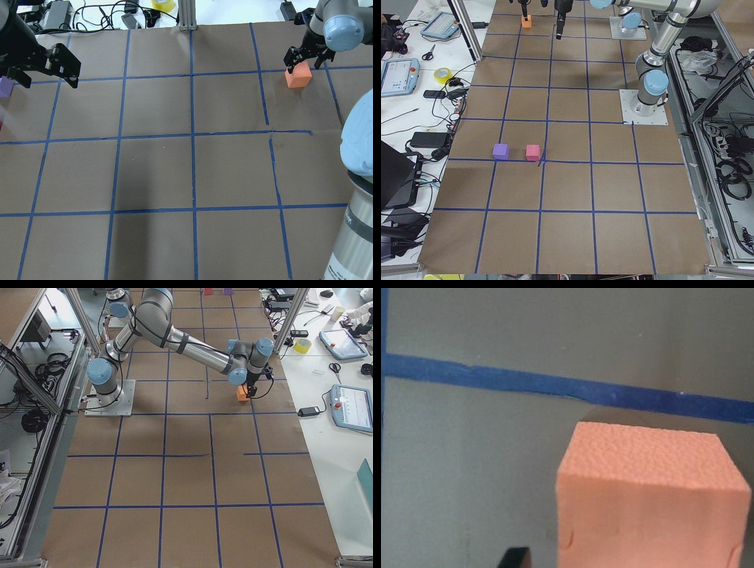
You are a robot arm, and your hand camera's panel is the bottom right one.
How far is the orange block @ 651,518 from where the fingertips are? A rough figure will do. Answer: 4cm
